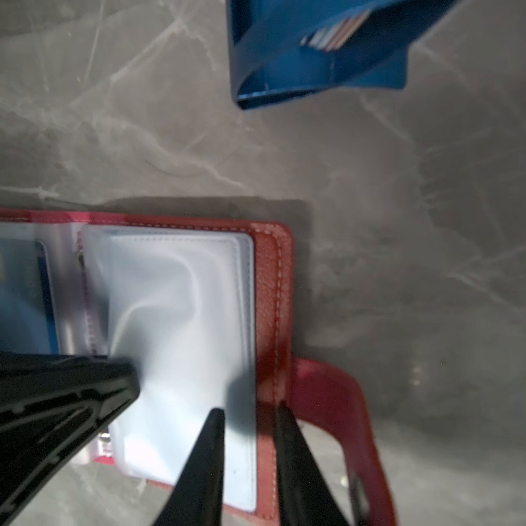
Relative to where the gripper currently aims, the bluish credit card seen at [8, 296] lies 0.096 m left and 0.020 m up.
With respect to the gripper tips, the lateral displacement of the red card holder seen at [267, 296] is 0.008 m right.
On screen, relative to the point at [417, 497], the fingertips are higher.
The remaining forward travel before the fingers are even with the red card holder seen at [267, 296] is 0.016 m.
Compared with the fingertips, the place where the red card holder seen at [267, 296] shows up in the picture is higher.
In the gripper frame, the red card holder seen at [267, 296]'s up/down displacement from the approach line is 0.036 m up.
